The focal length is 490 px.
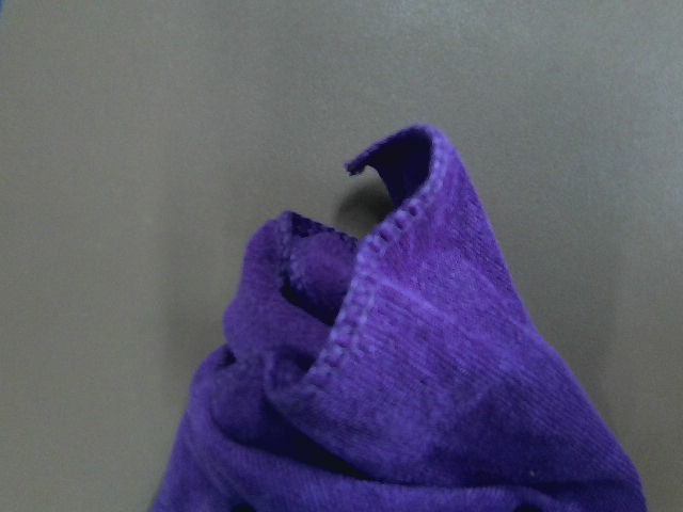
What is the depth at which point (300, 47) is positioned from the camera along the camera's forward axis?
15.9 centimetres

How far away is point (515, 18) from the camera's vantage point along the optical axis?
15.7 centimetres

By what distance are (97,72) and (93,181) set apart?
0.036m

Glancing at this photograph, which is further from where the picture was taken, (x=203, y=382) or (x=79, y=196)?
(x=79, y=196)

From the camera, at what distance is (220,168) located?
0.530 feet

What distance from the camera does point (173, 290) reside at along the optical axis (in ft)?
0.539

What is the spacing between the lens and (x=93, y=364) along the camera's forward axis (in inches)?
6.55

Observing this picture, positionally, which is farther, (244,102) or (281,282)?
(244,102)

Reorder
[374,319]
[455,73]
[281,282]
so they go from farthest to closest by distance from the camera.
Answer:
[455,73], [281,282], [374,319]

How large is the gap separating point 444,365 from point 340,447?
0.031 metres

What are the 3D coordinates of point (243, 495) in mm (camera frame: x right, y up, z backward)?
(-24, -59, -120)

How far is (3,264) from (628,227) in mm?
207

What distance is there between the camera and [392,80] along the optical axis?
15.9 cm

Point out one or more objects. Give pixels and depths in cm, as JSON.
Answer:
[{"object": "cloth", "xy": [406, 362], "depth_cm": 11.6}]

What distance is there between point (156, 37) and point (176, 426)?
129mm

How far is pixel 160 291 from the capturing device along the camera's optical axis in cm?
16.4

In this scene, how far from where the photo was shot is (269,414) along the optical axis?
11.8cm

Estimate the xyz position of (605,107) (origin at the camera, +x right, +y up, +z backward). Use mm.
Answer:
(84, 47, -158)
